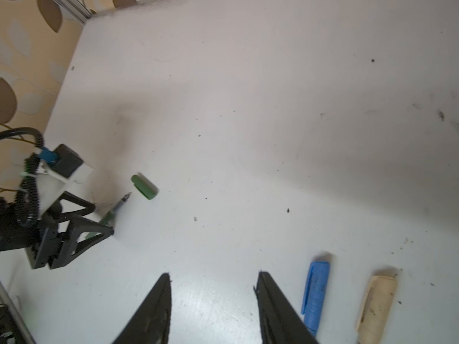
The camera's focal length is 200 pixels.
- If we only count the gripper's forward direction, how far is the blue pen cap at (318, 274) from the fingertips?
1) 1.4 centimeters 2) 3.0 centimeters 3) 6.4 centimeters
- 3
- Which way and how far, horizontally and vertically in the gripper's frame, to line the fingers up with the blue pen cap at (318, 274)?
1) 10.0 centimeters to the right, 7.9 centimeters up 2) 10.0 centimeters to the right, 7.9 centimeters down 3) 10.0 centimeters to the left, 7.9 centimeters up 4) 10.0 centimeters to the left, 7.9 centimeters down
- 2
